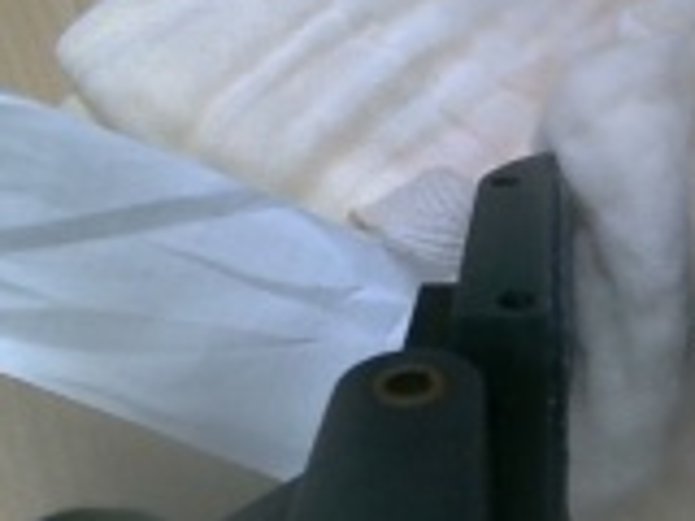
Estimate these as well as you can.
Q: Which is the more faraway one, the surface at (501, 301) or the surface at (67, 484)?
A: The surface at (67, 484)
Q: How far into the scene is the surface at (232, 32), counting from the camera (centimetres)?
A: Approx. 14.6 cm
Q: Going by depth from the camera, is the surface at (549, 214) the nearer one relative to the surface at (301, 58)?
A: Yes
